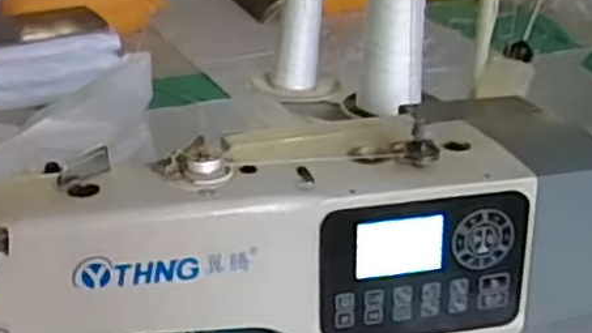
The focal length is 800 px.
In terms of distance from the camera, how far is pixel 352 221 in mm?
542

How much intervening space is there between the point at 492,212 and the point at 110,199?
26.2cm

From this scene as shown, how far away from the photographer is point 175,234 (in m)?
0.518

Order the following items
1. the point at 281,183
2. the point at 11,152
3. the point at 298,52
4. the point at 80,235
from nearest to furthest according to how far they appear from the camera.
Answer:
the point at 80,235
the point at 281,183
the point at 298,52
the point at 11,152

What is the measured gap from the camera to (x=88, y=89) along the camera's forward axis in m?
2.175

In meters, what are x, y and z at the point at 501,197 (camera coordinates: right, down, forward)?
(0.140, 0.022, 0.574)

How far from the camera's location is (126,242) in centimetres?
50.9

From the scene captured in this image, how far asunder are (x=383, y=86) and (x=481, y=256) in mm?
426

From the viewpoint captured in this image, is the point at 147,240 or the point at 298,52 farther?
the point at 298,52

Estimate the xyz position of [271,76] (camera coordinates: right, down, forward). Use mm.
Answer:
(-34, -121, 1085)

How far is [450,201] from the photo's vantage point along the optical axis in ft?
1.825

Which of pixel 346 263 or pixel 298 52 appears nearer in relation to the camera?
pixel 346 263

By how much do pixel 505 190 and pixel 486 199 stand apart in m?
0.016

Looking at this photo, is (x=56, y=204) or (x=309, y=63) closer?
(x=56, y=204)

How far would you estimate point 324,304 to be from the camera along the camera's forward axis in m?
0.561

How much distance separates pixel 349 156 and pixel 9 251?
249 millimetres

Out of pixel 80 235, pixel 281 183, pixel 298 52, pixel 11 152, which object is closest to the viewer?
pixel 80 235

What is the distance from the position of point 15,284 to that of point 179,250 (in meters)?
0.109

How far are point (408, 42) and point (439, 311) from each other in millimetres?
449

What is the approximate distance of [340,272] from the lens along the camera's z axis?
1.817 feet

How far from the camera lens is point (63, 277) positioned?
0.501 meters

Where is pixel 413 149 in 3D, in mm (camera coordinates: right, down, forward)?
(81, -12, 574)

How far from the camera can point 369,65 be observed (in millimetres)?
982
